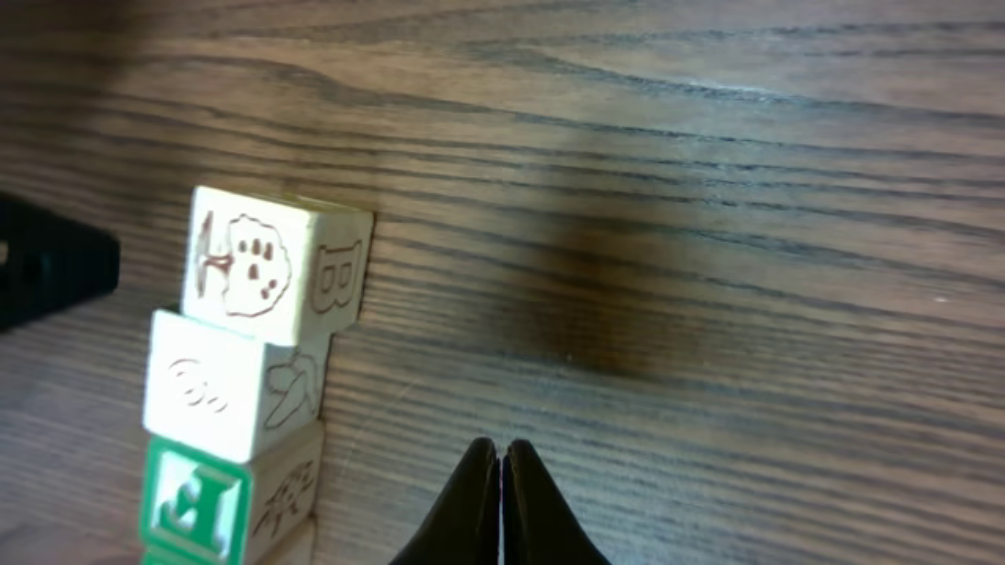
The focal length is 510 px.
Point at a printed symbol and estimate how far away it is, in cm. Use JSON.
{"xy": [256, 269], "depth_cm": 10.9}
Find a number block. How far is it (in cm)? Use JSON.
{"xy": [277, 245], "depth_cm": 10.7}
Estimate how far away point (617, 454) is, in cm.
12.5
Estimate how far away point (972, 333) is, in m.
0.104
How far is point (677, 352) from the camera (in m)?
0.119
